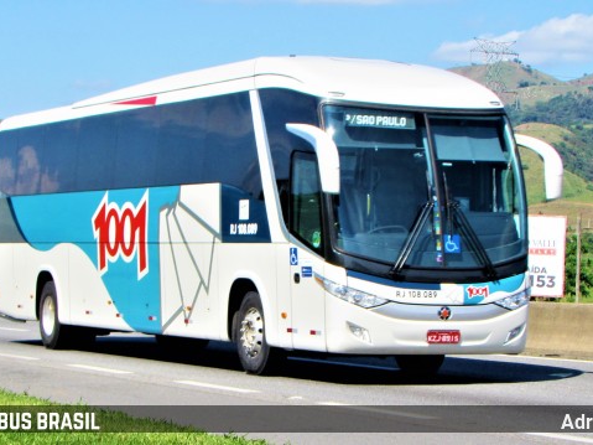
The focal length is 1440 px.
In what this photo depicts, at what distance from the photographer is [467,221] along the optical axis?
1608 cm

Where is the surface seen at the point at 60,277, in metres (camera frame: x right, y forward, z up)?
(-3.85, 23.53, -0.89)

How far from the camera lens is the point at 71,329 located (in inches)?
929

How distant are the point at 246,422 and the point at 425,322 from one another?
12.7ft

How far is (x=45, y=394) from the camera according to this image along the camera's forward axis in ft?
49.8

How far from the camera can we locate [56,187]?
23486 millimetres

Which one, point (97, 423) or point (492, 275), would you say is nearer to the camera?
point (97, 423)

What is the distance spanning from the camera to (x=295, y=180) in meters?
16.6

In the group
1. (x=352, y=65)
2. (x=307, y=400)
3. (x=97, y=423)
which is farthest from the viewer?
(x=352, y=65)

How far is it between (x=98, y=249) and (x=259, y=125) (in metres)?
5.64

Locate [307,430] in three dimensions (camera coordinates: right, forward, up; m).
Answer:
(0.09, 11.91, -1.72)

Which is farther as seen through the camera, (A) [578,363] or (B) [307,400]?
(A) [578,363]

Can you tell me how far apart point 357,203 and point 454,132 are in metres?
1.54

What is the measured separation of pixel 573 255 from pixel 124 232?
200ft

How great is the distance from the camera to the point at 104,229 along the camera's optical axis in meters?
21.9

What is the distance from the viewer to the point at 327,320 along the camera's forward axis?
52.4 ft

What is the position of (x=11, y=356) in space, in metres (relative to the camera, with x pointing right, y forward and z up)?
(-4.22, 21.39, -1.98)

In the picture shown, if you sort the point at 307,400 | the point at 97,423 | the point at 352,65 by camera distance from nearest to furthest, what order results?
the point at 97,423 < the point at 307,400 < the point at 352,65

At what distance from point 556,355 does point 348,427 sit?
10105 mm

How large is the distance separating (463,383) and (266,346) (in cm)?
238

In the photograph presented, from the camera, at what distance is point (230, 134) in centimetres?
1818

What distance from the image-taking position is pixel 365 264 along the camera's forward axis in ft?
51.5
